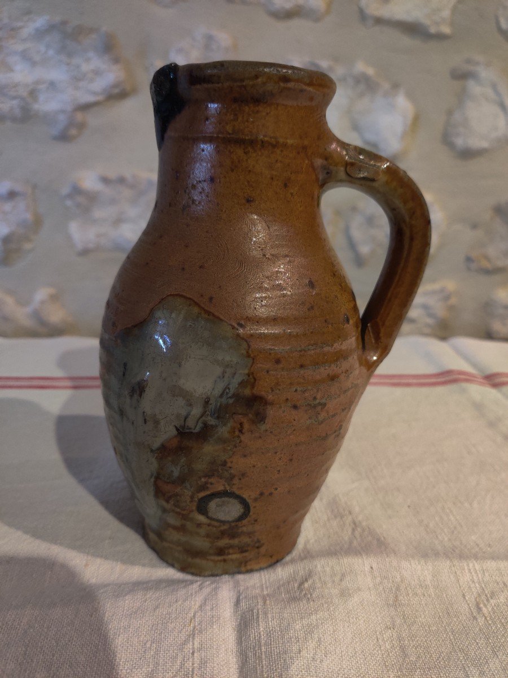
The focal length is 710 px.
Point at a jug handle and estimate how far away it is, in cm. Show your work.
Pixel: (400, 240)
Opposite edges: (372, 152), (382, 360)
Apparent span = sqrt((382 - 372)^2 + (360 - 152)^2) = 208 px
Physical span: about 10.6 cm
Distance = focal length * physical span / apparent span = 710 * 10.6 / 208 = 36.2 cm
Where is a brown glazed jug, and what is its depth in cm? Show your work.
Pixel: (247, 313)
Opposite edges: (210, 573), (280, 65)
Apparent span = sqrt((280 - 210)^2 + (573 - 65)^2) = 513 px
Physical span: about 23.4 cm
Distance = focal length * physical span / apparent span = 710 * 23.4 / 513 = 32.4 cm
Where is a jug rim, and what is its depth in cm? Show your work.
Pixel: (244, 78)
Opposite edges: (153, 75), (334, 82)
Apparent span = sqrt((334 - 153)^2 + (82 - 75)^2) = 181 px
Physical span: about 7.9 cm
Distance = focal length * physical span / apparent span = 710 * 7.9 / 181 = 31.0 cm
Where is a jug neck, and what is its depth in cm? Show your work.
Pixel: (241, 101)
Opposite edges: (152, 98), (328, 103)
Apparent span = sqrt((328 - 152)^2 + (103 - 98)^2) = 176 px
Physical span: about 7.8 cm
Distance = focal length * physical span / apparent span = 710 * 7.8 / 176 = 31.5 cm
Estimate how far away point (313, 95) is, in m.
0.323
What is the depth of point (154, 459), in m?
0.336
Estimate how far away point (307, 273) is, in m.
0.325
